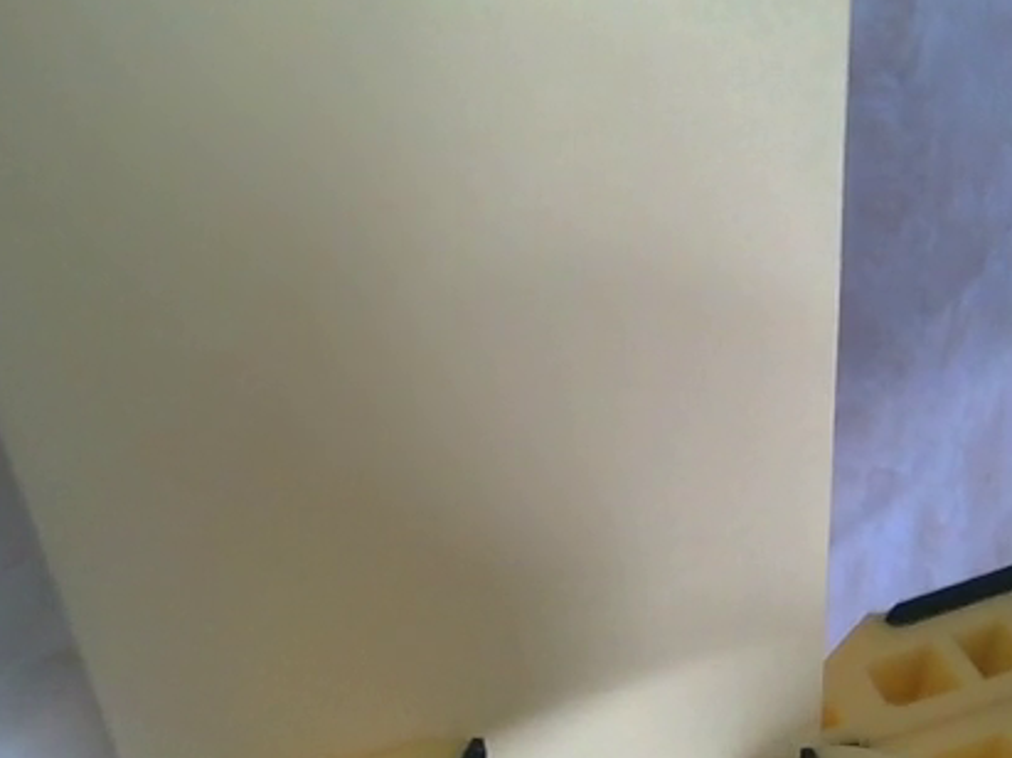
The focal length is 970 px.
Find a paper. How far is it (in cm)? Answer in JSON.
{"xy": [387, 249], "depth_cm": 8.1}
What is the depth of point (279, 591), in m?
0.089
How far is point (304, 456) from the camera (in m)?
0.085
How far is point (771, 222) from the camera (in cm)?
9.7
